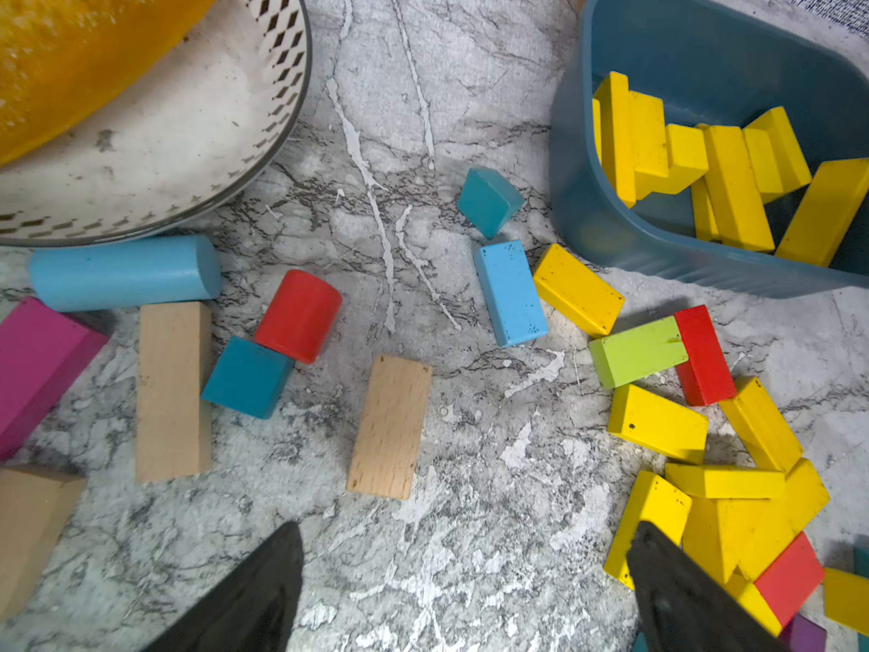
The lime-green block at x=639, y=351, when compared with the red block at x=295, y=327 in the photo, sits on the right.
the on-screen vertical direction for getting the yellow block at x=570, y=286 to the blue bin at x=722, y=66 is up
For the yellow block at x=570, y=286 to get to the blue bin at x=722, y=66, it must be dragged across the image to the right.
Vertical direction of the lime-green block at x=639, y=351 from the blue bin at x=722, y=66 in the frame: down
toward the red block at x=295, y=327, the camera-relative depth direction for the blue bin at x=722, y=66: closer
